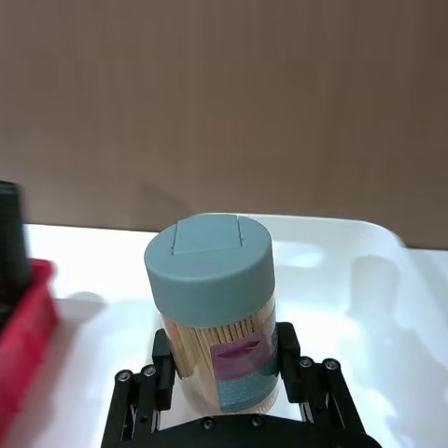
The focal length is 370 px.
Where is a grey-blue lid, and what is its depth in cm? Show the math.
Pixel: (209, 263)
Edges: (149, 276), (272, 264)
Span in pixels = sqrt((272 - 149)**2 + (276 - 264)**2) = 124 px
True span ~ 4.2 cm
Distance from the camera = focal length * true span / span in pixels = 370 * 4.2 / 124 = 12.5 cm
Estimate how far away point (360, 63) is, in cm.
37.8
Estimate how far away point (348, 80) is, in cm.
38.9
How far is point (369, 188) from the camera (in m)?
0.459
